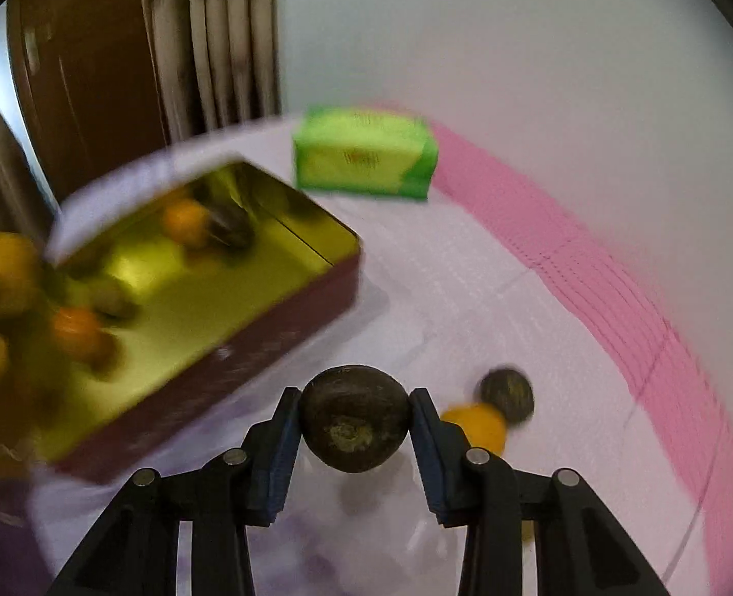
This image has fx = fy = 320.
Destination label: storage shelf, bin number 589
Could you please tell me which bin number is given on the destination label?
The destination label gives bin number 589.

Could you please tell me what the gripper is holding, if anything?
The gripper is holding a dark brown, round, fruit-like object between its two black fingers.

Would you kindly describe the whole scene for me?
A black two-fingered gripper is working above a surface covered with a pale cloth that has a pink border. An open box with a golden inside and a brown outside holds several orange and dark round items, and a bright green package sits behind it. More round items lie on the cloth, with a plain pale wall and curtains in the background.

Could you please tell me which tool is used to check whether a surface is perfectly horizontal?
A spirit level

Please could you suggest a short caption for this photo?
Sorting round fruit-like items by gripper

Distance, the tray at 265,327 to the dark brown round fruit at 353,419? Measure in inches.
3.0

